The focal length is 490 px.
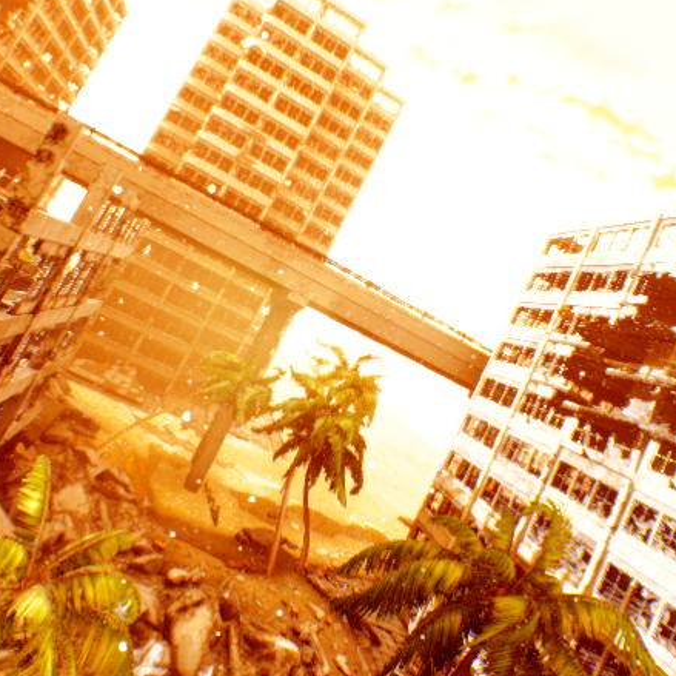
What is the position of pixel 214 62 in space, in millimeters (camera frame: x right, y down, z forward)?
(-14497, -32454, 54205)

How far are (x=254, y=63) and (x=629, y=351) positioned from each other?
49.4 m

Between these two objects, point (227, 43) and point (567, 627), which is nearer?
point (567, 627)

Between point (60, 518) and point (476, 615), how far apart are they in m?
18.7

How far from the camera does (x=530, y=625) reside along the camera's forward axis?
39.3 ft

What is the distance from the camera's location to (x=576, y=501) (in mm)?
26550

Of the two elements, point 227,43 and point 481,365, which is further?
point 227,43

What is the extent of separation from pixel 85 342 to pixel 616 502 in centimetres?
4715

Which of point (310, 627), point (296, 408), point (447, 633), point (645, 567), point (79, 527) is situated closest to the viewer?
point (447, 633)

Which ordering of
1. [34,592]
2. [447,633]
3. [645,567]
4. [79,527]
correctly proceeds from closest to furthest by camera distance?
[34,592] → [447,633] → [645,567] → [79,527]

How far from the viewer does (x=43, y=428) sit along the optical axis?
1112 inches

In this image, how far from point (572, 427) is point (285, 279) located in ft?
69.7

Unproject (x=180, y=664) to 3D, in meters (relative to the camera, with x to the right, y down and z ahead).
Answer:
(-5.90, 12.00, 19.97)

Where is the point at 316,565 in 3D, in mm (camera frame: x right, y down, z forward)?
(-1633, 16428, 38515)

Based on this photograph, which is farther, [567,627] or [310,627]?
[310,627]

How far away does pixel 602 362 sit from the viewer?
32370mm

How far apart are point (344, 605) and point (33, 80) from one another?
65.0 meters

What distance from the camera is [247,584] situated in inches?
1083

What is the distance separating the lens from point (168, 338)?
5208 cm

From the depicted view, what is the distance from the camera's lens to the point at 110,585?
10.4 m

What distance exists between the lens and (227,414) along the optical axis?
4080 centimetres

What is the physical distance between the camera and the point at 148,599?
21.4 m

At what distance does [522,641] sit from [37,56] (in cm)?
6689
